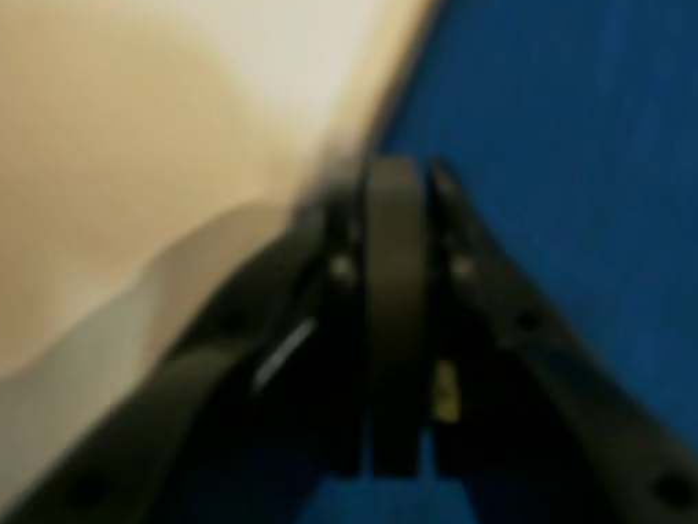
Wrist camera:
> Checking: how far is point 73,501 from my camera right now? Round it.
Approximately 6cm.
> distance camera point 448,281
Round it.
Approximately 9cm.
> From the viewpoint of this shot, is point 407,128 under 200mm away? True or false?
True.
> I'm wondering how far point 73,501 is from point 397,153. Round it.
About 9cm, straight-line.
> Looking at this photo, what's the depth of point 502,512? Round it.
Point 502,512 sits about 9cm away.
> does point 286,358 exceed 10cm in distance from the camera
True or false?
False.
